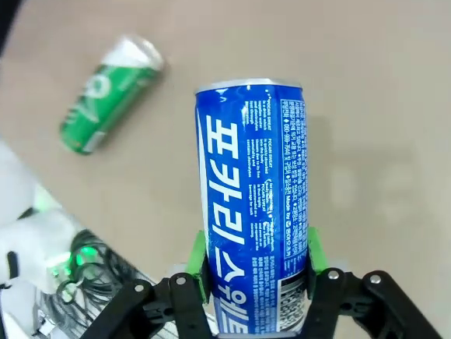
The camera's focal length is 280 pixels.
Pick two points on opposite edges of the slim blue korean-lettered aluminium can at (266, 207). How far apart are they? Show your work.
True size ≈ 4.2 cm
Edges: (203, 211), (307, 206)
Size in pixels = √((307 − 203)² + (211 − 206)²) = 104 px
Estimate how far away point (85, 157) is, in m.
0.313
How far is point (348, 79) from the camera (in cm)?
22.6
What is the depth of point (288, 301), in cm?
10.9
